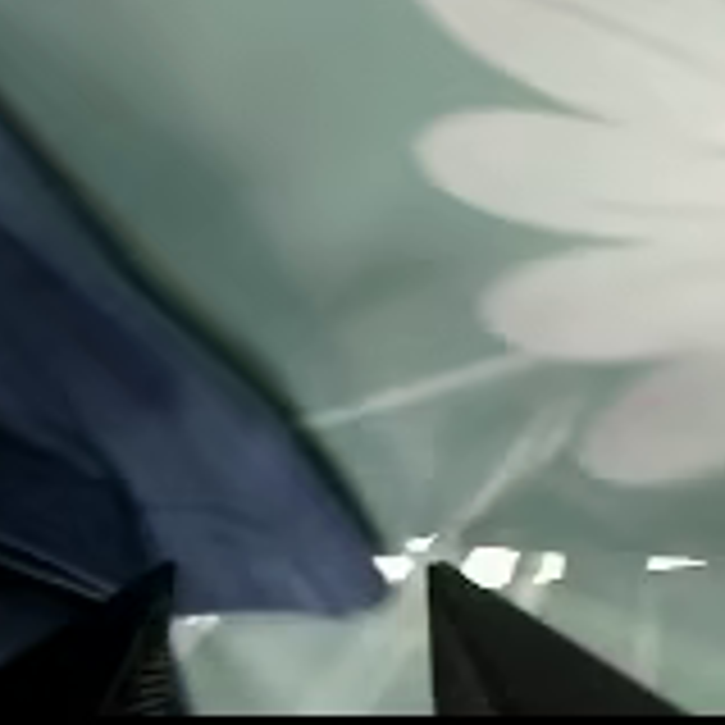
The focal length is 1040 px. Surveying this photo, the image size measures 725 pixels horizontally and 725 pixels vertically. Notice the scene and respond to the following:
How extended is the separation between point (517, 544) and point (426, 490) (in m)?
0.02

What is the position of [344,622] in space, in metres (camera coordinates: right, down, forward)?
(-0.004, 0.054, 0.215)

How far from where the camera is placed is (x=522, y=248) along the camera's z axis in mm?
148

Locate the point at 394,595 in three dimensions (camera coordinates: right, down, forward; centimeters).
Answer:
(0.6, 4.6, 20.4)

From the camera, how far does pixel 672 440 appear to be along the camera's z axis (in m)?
0.15

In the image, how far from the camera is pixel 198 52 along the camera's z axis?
0.510 feet

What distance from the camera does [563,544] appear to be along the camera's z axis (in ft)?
0.57

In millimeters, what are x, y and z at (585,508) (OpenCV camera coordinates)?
(35, 23, 168)

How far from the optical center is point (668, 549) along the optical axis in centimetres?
16.4

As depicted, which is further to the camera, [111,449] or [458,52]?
[111,449]

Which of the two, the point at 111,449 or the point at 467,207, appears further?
the point at 111,449

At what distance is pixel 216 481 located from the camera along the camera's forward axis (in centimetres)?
19.9

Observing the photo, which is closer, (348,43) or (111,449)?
(348,43)

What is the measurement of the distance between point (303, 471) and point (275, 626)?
0.05 metres

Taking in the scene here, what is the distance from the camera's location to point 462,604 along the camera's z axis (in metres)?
0.17

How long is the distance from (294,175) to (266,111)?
0.034 ft

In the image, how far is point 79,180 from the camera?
18.4 cm

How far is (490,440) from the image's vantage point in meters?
0.17

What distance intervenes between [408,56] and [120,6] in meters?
0.05

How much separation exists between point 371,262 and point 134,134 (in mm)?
46
